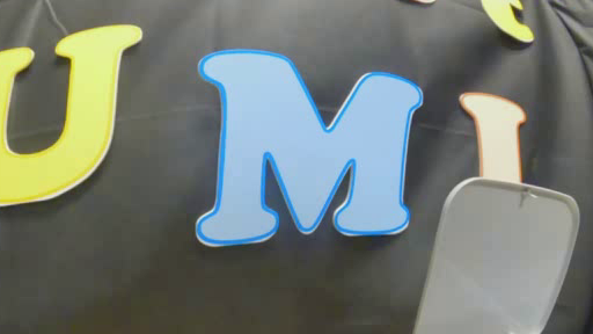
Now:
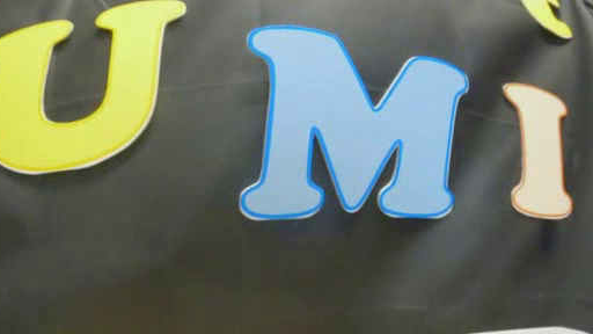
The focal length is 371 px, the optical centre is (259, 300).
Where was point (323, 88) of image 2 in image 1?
[275, 112]
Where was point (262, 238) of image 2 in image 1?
[220, 262]
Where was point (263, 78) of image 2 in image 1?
[215, 104]
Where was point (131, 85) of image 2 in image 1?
[89, 115]
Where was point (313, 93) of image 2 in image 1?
[264, 117]
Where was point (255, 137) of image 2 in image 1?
[209, 163]
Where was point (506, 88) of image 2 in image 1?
[463, 98]
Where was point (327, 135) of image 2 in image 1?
[279, 158]
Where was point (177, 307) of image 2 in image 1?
[142, 331]
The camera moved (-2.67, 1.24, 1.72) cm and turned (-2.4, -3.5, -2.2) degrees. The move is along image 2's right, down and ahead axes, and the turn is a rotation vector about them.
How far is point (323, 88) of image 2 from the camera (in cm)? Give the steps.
Same point in image 1: (275, 112)
Lens distortion: too large to triangulate
Estimated depth ≈ 43.6 cm
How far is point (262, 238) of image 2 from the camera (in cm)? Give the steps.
Same point in image 1: (220, 262)
Lens distortion: too large to triangulate
Estimated depth ≈ 52.2 cm
